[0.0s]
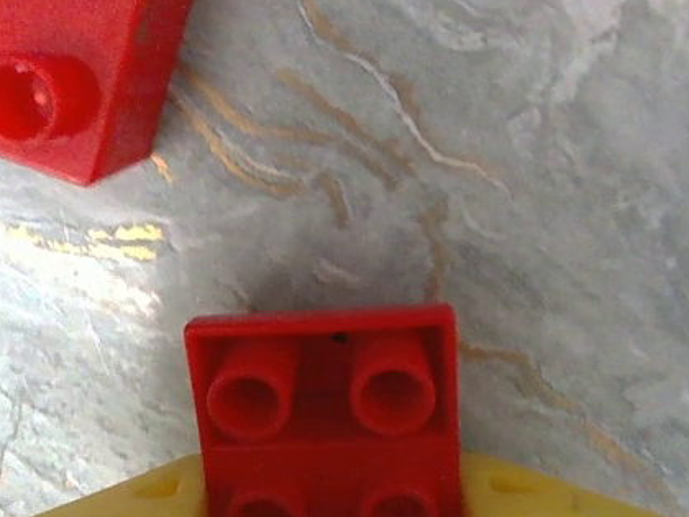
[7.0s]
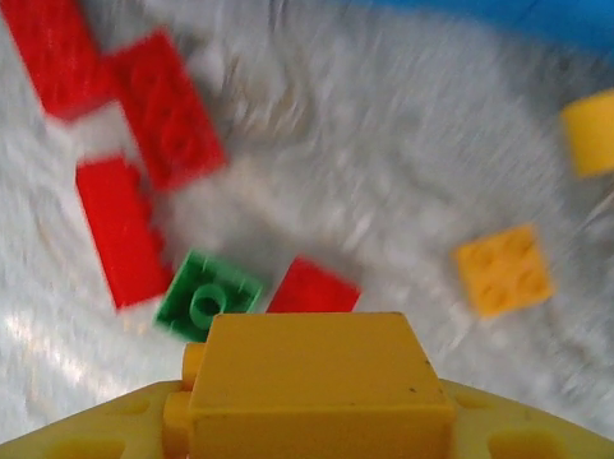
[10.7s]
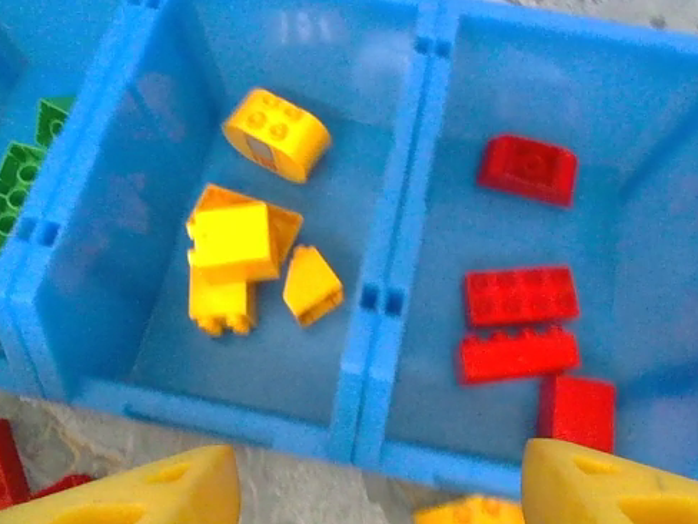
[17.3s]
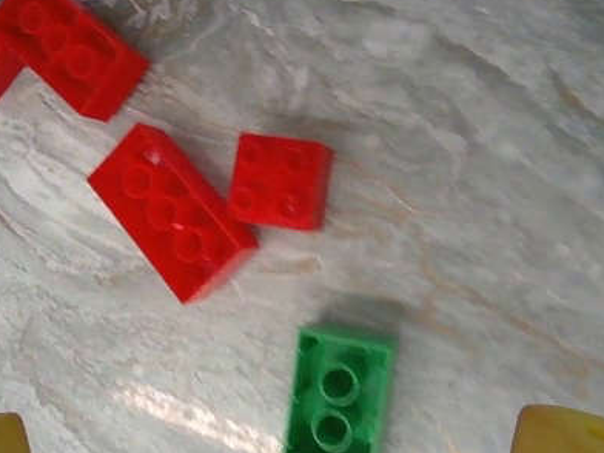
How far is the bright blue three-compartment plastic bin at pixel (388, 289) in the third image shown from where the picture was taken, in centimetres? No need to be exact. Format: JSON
{"result_cm": 23}
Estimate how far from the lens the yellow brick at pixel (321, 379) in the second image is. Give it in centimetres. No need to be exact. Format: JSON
{"result_cm": 8}
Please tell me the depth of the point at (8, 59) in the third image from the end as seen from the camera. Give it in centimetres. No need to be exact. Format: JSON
{"result_cm": 24}
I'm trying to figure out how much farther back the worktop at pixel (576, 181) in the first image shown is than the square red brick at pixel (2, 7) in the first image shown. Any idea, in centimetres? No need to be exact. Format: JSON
{"result_cm": 2}
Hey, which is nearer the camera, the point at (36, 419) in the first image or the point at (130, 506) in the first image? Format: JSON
{"result": "point at (130, 506) in the first image"}
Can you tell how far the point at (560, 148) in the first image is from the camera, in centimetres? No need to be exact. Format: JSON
{"result_cm": 9}
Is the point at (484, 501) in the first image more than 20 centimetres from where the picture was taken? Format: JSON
{"result": false}
